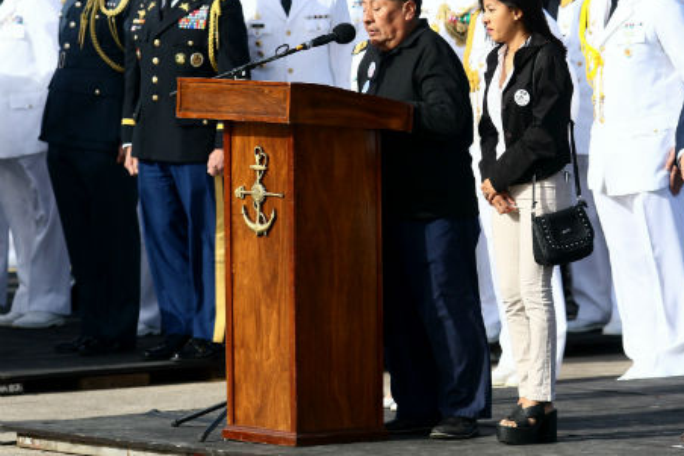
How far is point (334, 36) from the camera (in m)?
13.781
